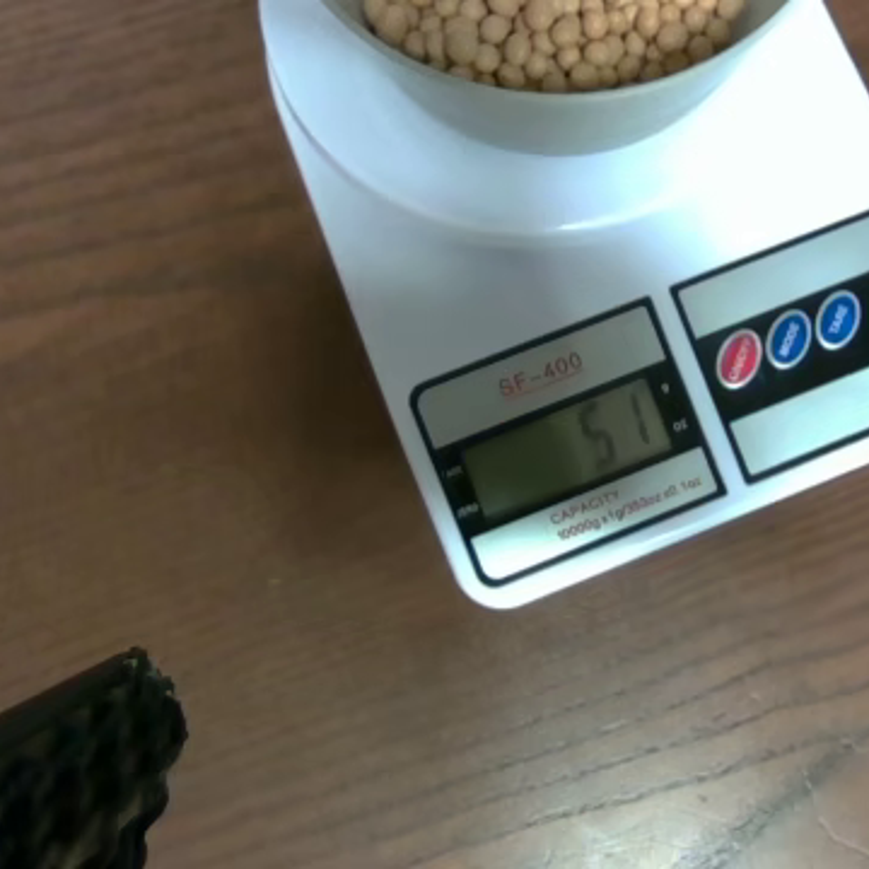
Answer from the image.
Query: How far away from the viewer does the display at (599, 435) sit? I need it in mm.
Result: 204 mm
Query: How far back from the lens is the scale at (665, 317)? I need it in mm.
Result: 207 mm
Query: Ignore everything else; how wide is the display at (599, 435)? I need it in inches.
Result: 0.8 in
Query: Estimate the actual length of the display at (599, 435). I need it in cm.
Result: 5.1 cm
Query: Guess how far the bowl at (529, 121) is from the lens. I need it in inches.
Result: 6.7 in
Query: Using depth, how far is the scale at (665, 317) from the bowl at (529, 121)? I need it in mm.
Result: 63 mm
